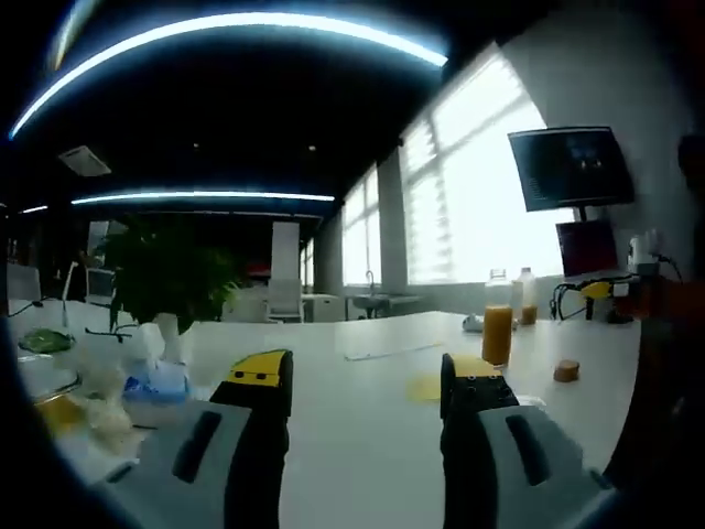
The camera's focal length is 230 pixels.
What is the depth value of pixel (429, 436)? ~0.7 feet
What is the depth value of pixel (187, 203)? ~12.6 feet
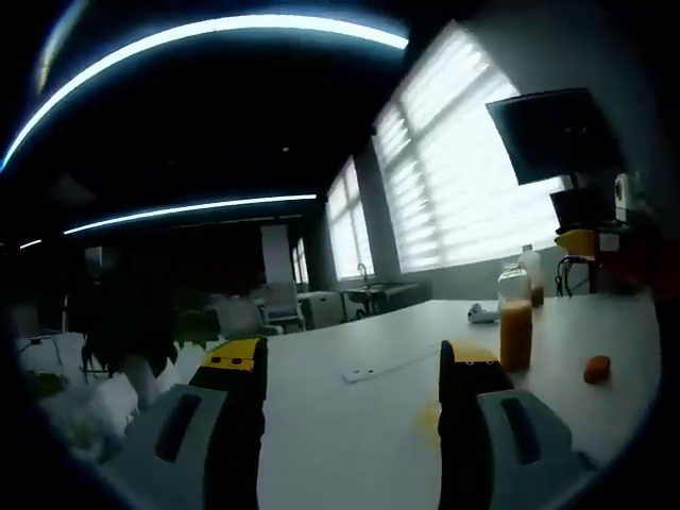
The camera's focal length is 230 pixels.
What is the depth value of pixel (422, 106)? ~5.5 feet
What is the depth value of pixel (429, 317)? ~2.8 feet
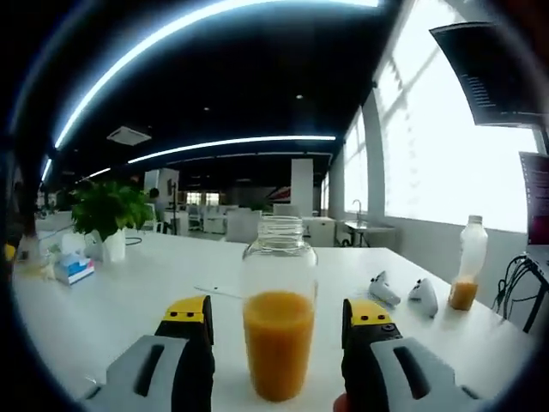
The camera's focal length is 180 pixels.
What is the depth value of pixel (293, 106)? ~9.3 feet
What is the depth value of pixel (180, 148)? ~13.2 feet
